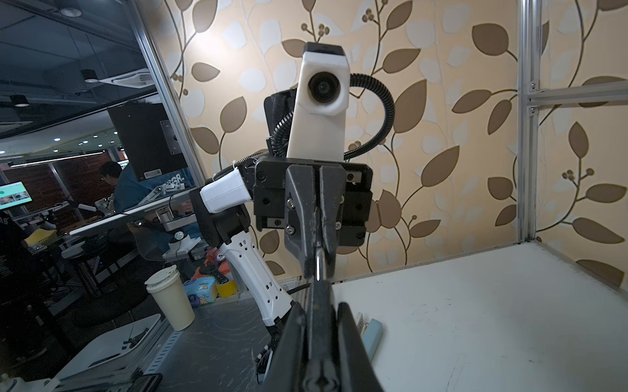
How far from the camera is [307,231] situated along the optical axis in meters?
0.13

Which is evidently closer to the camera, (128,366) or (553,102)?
(553,102)

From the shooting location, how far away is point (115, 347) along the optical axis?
1.03 meters

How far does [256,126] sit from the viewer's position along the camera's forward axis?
2.285ft

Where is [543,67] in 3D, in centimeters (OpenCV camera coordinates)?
(60.6, -31.6, 60.1)

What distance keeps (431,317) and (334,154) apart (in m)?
0.56

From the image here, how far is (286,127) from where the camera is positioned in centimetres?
21.4

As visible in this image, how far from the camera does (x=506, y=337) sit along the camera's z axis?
0.47 meters

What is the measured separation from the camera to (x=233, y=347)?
0.62 m

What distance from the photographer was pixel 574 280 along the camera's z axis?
553mm

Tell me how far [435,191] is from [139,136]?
100.2cm

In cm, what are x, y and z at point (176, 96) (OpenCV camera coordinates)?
(-44.9, -27.0, 67.6)

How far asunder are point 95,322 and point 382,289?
1571 millimetres

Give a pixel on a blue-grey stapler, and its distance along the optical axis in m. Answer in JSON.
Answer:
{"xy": [372, 334], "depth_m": 0.521}

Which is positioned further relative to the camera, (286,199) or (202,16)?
(202,16)

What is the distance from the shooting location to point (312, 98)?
0.16 meters

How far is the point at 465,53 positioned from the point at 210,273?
45.40 inches

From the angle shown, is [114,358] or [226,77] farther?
[114,358]
